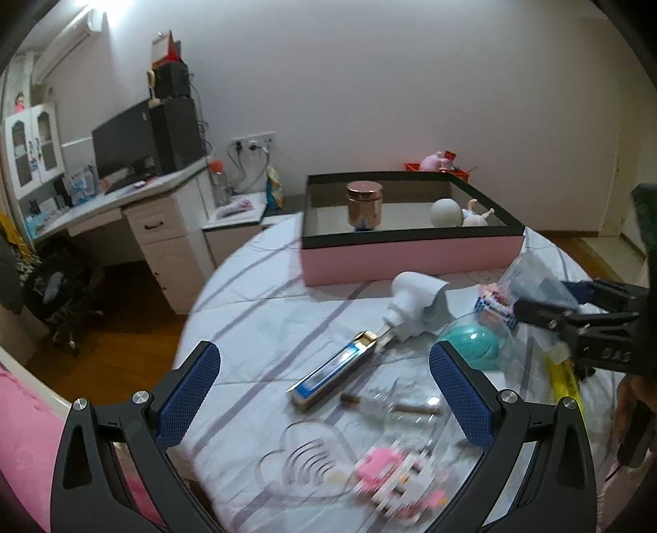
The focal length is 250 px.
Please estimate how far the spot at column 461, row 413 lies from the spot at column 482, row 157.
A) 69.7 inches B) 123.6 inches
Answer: A)
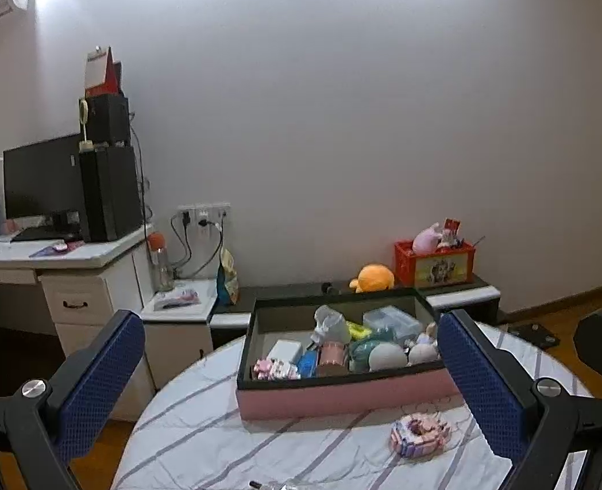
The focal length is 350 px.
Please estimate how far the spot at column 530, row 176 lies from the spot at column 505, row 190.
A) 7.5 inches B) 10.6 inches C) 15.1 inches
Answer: A)
